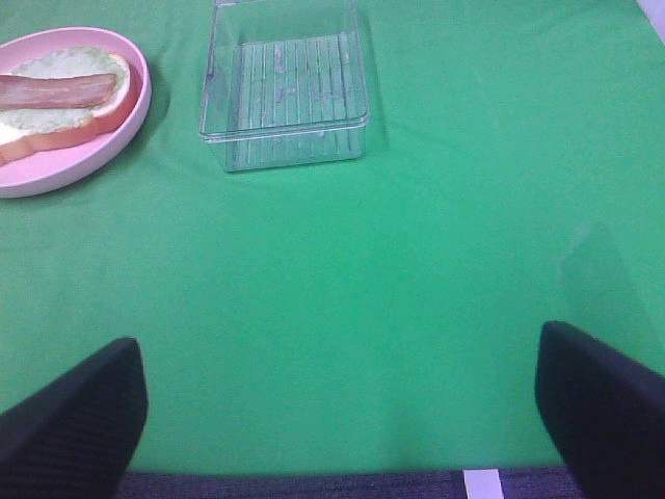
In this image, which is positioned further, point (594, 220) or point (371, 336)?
point (594, 220)

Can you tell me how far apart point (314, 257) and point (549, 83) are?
0.263m

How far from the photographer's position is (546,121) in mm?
433

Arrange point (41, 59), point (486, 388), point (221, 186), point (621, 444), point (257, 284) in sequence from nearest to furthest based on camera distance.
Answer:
1. point (621, 444)
2. point (486, 388)
3. point (257, 284)
4. point (221, 186)
5. point (41, 59)

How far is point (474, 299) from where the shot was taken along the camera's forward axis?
13.74 inches

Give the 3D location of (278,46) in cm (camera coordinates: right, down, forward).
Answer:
(-5.4, -18.5, 52.2)

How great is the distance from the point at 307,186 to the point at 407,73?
0.157 metres

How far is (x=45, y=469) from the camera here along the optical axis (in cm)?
8.2

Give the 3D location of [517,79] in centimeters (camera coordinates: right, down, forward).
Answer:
(16.4, -13.4, 46.4)

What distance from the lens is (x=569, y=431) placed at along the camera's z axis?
10.7 centimetres

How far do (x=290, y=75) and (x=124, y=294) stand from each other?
0.253m

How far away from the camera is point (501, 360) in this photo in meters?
0.325

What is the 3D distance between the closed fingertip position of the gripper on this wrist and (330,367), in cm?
21.9

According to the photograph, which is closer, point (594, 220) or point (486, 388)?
point (486, 388)

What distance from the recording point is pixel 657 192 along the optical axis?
38.2 cm

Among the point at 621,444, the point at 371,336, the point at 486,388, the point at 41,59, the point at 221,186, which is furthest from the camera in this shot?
the point at 41,59

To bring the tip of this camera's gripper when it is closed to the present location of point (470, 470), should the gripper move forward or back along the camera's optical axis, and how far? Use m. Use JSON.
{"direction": "forward", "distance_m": 0.174}

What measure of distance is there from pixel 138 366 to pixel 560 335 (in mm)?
92

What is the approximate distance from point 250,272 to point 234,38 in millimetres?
271

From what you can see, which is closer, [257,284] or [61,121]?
[257,284]

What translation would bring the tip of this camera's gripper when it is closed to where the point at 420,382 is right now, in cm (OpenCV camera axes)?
(5.4, 6.2, 20.1)

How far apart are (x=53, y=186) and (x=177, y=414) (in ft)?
0.712

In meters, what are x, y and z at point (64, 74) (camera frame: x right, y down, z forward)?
(-0.247, -0.144, 0.483)

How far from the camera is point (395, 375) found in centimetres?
32.5

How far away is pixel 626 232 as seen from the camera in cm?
36.7

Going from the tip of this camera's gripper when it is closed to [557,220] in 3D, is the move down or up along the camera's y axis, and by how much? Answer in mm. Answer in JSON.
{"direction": "up", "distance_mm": 38}

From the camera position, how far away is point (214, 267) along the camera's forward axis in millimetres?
382
